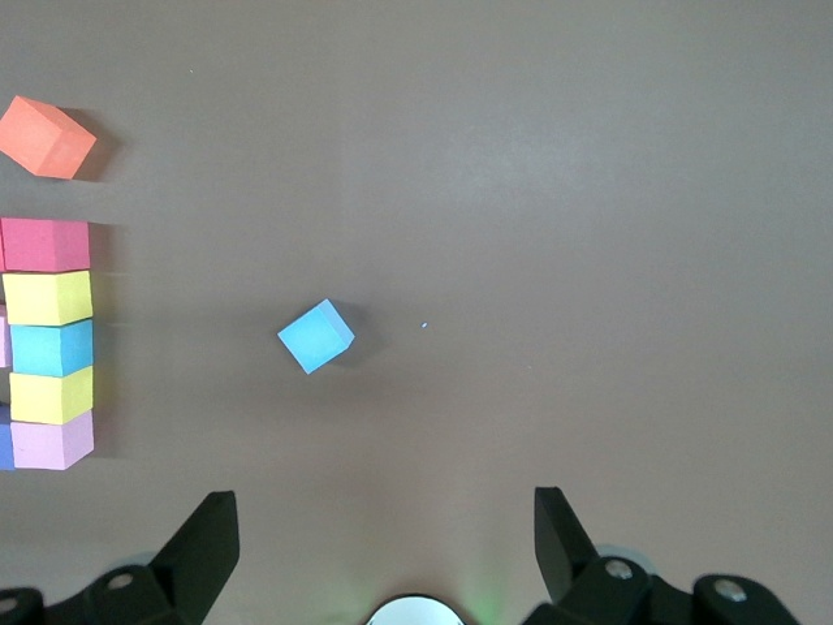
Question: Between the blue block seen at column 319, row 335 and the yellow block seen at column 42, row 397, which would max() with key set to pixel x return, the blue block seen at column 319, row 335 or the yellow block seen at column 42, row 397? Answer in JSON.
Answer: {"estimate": "the blue block"}

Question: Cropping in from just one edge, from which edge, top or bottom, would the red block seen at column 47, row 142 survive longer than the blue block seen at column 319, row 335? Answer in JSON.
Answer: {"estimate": "bottom"}

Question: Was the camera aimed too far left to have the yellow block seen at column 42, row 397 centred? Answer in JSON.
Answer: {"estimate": "no"}

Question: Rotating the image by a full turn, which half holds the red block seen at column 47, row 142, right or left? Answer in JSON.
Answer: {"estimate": "left"}

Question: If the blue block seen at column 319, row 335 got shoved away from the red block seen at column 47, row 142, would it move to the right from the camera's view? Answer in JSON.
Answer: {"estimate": "yes"}

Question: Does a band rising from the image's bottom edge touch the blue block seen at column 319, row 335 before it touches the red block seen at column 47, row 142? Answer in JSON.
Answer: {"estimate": "yes"}

